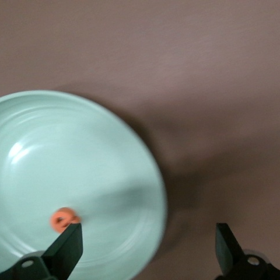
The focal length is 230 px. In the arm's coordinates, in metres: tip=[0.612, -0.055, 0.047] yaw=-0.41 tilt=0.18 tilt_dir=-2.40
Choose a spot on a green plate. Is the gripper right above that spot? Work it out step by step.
Green plate: at (45, 168)
Where the gripper would land: (154, 205)
Error right in the picture ≈ -0.104 m
Error up in the picture ≈ 0.026 m
Picture right, in the arm's axes = (cos(yaw), sin(yaw)) = (cos(-0.41), sin(-0.41)) = (0.917, -0.399)
Picture up, in the arm's axes = (-sin(yaw), cos(yaw)) = (0.399, 0.917)
Move = error right · picture right + error up · picture up = -0.104 · (0.917, -0.399) + 0.026 · (0.399, 0.917) = (-0.085, 0.065) m
New position = tip + move = (0.612, -0.055) + (-0.085, 0.065) = (0.527, 0.010) m
Length of the move = √((-0.085)² + 0.065²) = 0.107 m
Lined up (within 0.02 m)? 0.107 ≥ 0.02, so no
